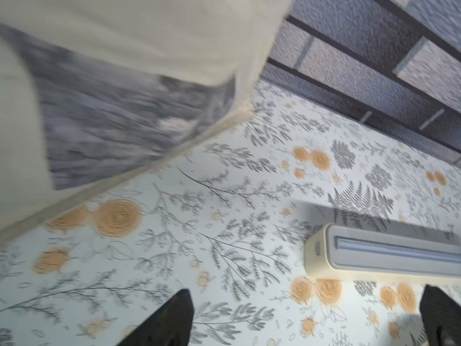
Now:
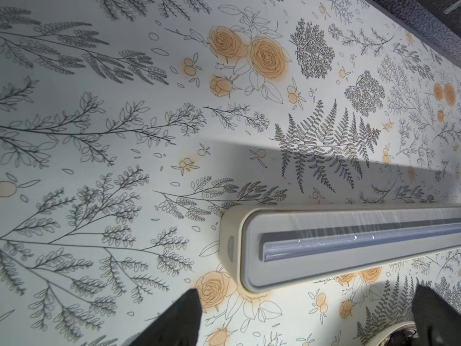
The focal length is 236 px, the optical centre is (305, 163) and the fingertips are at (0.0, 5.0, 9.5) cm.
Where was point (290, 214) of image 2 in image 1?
[348, 228]
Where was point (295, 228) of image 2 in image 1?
[352, 236]
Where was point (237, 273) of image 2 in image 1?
[324, 256]
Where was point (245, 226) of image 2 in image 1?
[326, 230]
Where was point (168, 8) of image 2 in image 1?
[275, 140]
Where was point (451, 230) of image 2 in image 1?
[460, 261]
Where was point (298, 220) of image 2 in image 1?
[352, 232]
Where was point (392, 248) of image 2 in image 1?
[416, 263]
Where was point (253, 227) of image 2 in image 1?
[331, 231]
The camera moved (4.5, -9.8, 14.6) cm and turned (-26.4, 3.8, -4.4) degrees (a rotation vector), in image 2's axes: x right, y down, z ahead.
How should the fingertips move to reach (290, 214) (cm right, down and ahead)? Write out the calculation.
Same point in image 1: (348, 228)
Lens distortion: small
With the camera's turn undone = (348, 228) rotated by (26.4, -3.8, 4.4) degrees = (330, 120)
Shift in y = 120 - 214 = -94 px
Pixels from centre = 120 - 163 = -43 px
Depth = (focal length * move down - pixels from centre * move ahead) / shift = (236 * (-9.8) - (-43) * 14.6) / (-94) = (-2312.8 - (-627.8)) / (-94) = -1685 / (-94) = 17.9 cm
Right of the camera: about -1.1 cm
Down from the camera: about 3.6 cm
From the fingertips = (right, down, depth) - fingertips = (-1.1, 3.6, 17.9) - (0.0, 5.0, 9.5) = (-1.1, -1.4, 8.4) cm
Would closing now pinch that exact spot? no
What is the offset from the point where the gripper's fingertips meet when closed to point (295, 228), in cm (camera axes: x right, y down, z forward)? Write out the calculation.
Same point in image 1: (352, 236)
Lens distortion: small
With the camera's turn undone = (352, 236) rotated by (26.4, -3.8, 4.4) degrees = (333, 127)
Shift in y = 127 - 228 = -101 px
Pixels from centre = 127 - 163 = -36 px
Depth = (focal length * move down - pixels from centre * move ahead) / shift = (236 * (-9.8) - (-36) * 14.6) / (-101) = (-2312.8 - (-525.6)) / (-101) = -1787.2 / (-101) = 17.7 cm
Right of the camera: about -0.8 cm
Down from the camera: about 4.5 cm
From the fingertips = (right, down, depth) - fingertips = (-0.8, 4.5, 17.7) - (0.0, 5.0, 9.5) = (-0.8, -0.5, 8.2) cm
Would closing now pinch that exact spot? no
